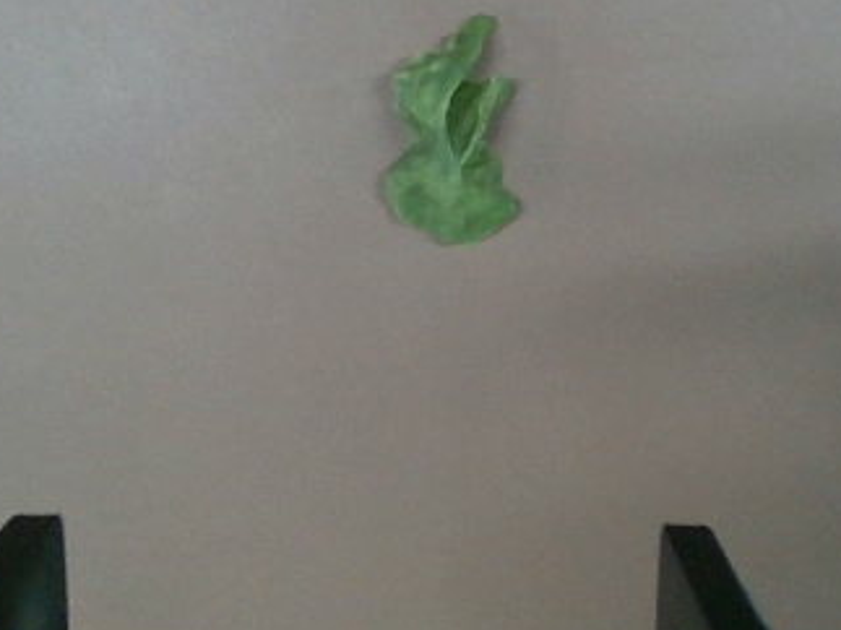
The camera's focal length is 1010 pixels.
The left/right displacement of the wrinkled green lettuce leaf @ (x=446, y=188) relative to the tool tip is 2.0 centimeters right.
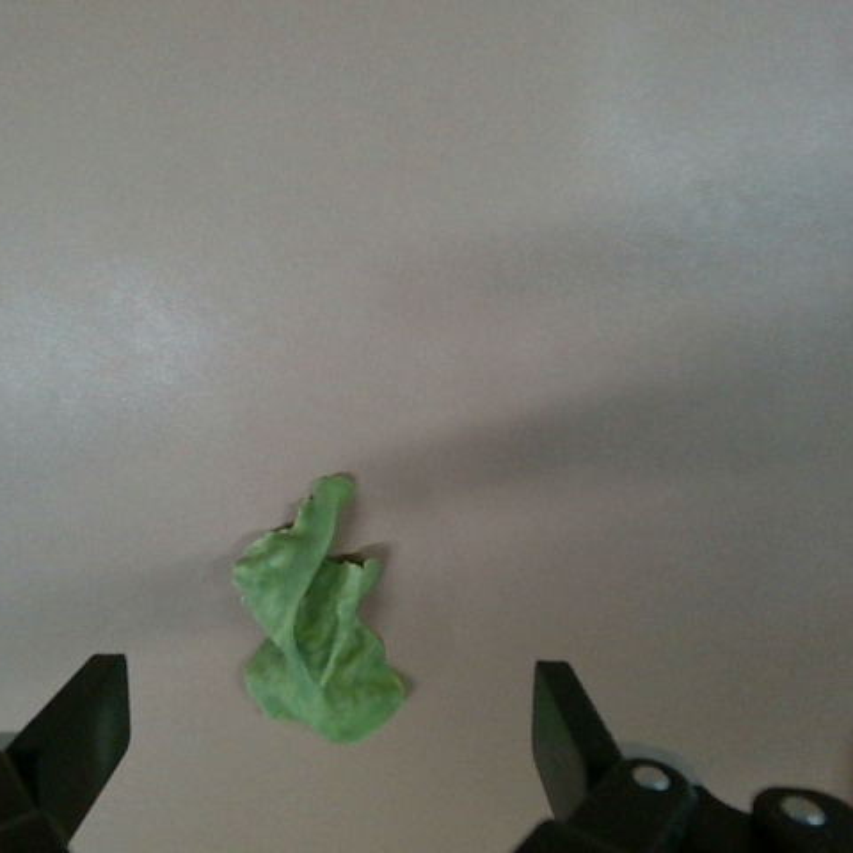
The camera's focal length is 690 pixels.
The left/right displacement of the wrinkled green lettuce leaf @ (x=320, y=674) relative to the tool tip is 1.3 centimeters left.
